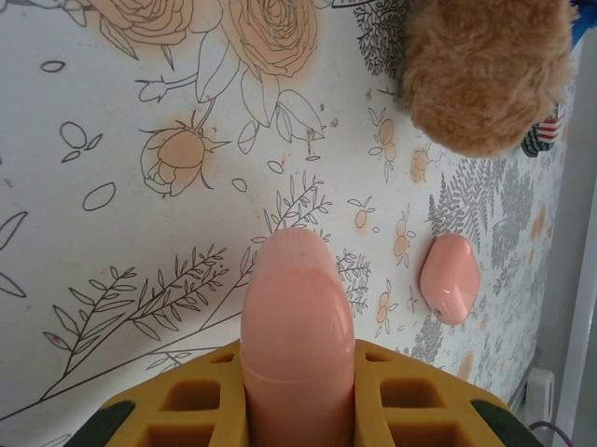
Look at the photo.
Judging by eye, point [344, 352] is 2.5 in from the camera.
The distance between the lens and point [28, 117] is 2.8 in.
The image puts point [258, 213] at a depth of 4.7 in.
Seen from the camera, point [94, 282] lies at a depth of 3.3 in.
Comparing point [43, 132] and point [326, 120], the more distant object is point [326, 120].
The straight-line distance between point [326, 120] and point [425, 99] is 1.7 in.
